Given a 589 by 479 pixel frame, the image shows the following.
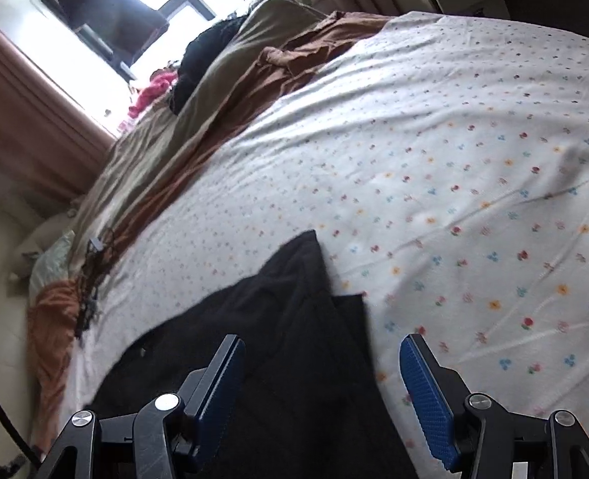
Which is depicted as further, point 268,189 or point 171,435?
point 268,189

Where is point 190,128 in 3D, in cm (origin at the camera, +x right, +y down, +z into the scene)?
(-30.4, -32.3, 82.7)

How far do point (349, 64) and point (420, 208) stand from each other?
16.18 inches

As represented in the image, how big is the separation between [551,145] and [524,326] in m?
0.150

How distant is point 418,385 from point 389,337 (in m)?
0.107

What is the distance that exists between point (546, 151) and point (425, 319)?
16.5 cm

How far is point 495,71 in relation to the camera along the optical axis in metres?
0.257

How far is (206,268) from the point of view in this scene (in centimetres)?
41.1

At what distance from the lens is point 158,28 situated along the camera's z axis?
1.381 metres

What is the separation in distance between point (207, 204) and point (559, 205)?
0.517 metres

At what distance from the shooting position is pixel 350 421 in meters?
0.162

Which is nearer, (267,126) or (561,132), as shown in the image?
(561,132)

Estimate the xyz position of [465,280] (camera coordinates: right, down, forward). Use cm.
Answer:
(10.9, 2.5, 17.6)

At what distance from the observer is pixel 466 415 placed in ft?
0.199

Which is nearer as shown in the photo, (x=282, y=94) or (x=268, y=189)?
(x=268, y=189)

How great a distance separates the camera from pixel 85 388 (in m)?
0.515

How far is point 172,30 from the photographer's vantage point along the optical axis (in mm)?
1706

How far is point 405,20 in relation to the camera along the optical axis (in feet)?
1.610

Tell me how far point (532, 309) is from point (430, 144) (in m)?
0.186

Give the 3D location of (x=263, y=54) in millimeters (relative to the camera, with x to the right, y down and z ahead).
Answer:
(-98, -525, 768)

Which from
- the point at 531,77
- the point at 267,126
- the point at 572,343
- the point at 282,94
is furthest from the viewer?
the point at 282,94

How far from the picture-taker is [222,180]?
565 mm

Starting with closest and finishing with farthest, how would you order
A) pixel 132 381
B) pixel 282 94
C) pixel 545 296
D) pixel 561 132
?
pixel 545 296 → pixel 561 132 → pixel 132 381 → pixel 282 94
